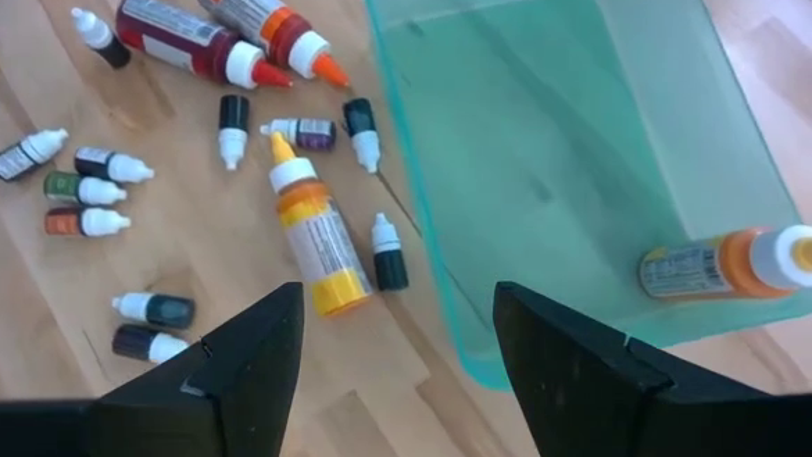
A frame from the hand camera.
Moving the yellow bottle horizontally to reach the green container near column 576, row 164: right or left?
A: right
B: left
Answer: A
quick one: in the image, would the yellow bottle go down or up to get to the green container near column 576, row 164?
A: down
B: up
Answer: B
